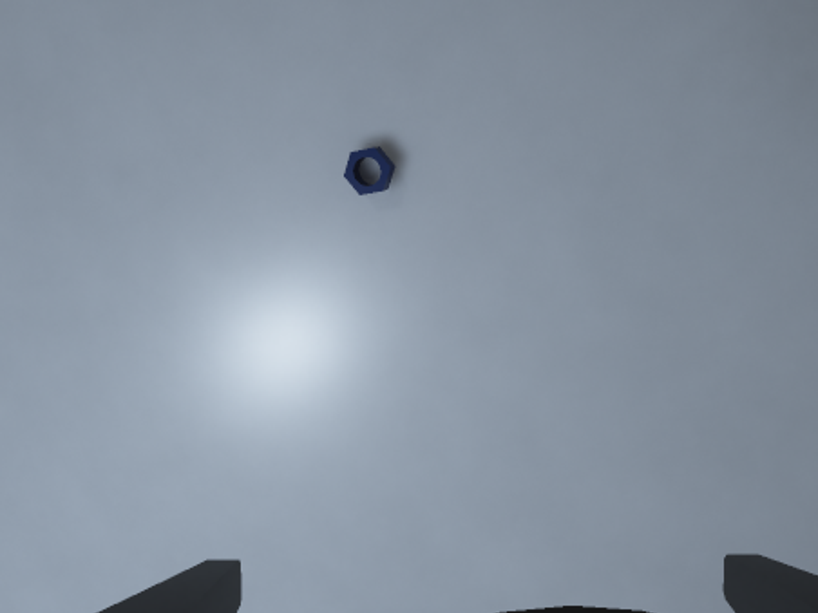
**Question:** Which horizontal and vertical shift centers the end effector on the nut? Roughly is fine.
**Answer:** Left 41 millimetres, up 103 millimetres.

**Question:** In this image, is the spot at column 111, row 219 less than 100 millimetres from the tips of the fingers? Answer yes or no.
**Answer:** No.

**Question:** What about the spot at column 127, row 355, within 200 millimetres of the jaw tips? Answer yes or no.
**Answer:** No.

**Question:** how far do I still have to push forward to be even with the nut
Roughly is fine.
**Answer:** 206 millimetres.

